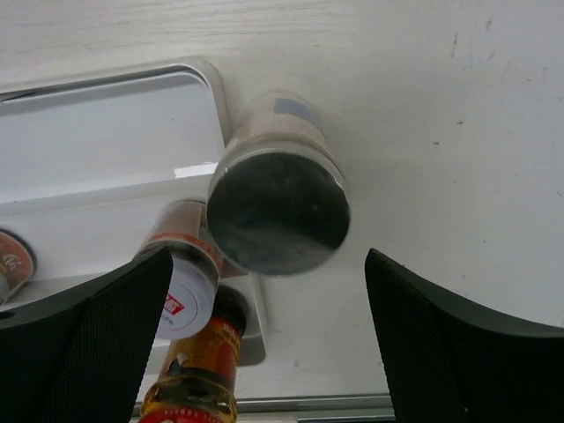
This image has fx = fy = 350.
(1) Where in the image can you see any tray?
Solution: 115,141
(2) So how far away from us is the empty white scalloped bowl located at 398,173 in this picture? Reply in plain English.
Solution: I don't see the empty white scalloped bowl anywhere in the frame.
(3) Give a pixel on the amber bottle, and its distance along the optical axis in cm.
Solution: 196,366, 24.5 cm
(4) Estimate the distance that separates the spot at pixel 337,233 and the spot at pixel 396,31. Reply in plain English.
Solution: Roughly 17.5 cm.
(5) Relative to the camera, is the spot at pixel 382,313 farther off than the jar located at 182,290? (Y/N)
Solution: N
